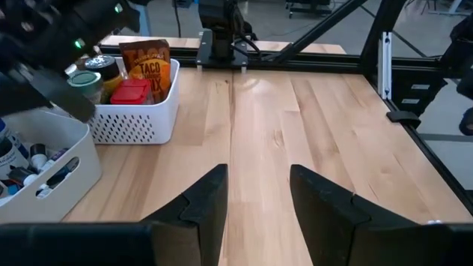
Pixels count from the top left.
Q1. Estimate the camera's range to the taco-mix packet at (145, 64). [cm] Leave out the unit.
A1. 41.8

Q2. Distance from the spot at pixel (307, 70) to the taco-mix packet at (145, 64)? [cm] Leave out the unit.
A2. 38.8

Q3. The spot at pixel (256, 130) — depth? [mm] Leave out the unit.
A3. 440

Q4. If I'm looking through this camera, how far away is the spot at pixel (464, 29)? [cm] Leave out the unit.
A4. 55.8

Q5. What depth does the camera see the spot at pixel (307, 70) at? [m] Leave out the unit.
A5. 0.610

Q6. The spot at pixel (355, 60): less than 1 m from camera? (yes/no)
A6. Yes.

